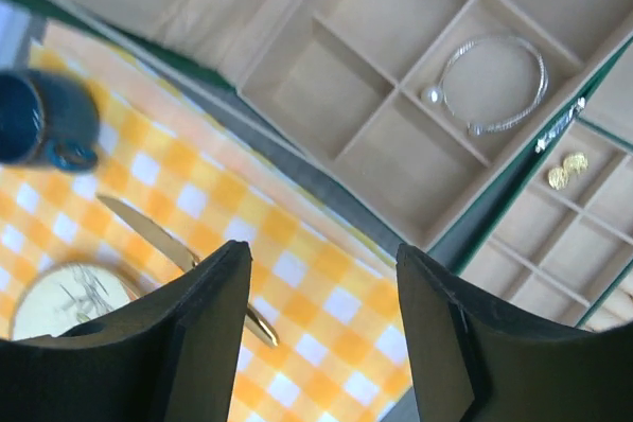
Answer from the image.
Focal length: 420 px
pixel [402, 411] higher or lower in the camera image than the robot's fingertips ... lower
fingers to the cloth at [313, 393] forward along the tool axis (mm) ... 20
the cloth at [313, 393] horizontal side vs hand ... left
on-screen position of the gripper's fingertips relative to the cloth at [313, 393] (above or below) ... above
